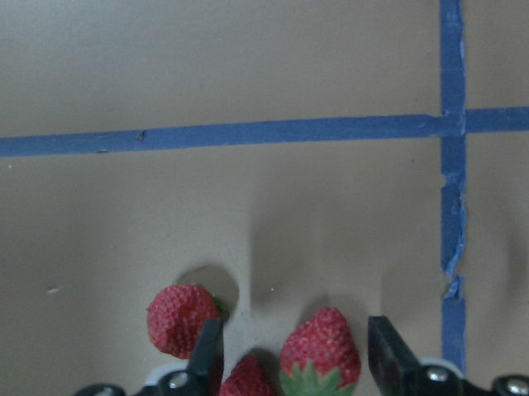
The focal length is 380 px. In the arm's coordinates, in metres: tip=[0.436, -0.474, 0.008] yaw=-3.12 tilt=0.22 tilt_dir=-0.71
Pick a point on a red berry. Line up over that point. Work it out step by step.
Red berry: at (178, 309)
Where the gripper would land: (294, 337)
Error right in the picture ≈ -0.047 m
Error up in the picture ≈ 0.013 m
Picture right, in the arm's axes = (cos(yaw), sin(yaw)) = (cos(-3.12), sin(-3.12)) = (-1.000, -0.022)
Picture up, in the arm's axes = (-sin(yaw), cos(yaw)) = (0.022, -1.000)
Move = error right * picture right + error up * picture up = -0.047 * (-1.000, -0.022) + 0.013 * (0.022, -1.000) = (0.047, -0.012) m
Target = tip + move = (0.436, -0.474) + (0.047, -0.012) = (0.483, -0.486) m
Length of the move = sqrt(0.047^2 + (-0.012)^2) = 0.049 m
Lined up to begin with (within 0.02 m)? 0.049 >= 0.02, so no
